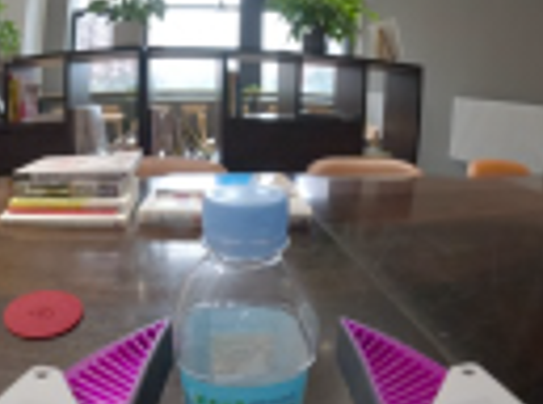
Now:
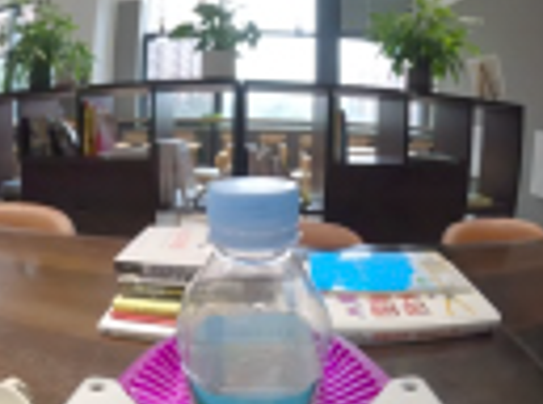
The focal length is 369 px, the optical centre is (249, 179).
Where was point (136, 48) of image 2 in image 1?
[65, 24]
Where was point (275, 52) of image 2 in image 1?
[198, 25]
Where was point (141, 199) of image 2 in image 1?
hidden
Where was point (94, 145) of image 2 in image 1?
[18, 112]
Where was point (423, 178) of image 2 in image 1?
[316, 132]
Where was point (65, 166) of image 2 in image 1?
out of view
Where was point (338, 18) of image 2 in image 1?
out of view
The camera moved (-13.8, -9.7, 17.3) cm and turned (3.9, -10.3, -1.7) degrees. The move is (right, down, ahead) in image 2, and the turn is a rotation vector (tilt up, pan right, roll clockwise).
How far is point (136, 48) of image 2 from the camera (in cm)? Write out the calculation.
In image 1: (65, 24)
Lens distortion: too large to triangulate
Estimated depth ≈ 584.9 cm
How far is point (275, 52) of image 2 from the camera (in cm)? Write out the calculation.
In image 1: (198, 25)
Lens distortion: too large to triangulate
Estimated depth ≈ 588.5 cm
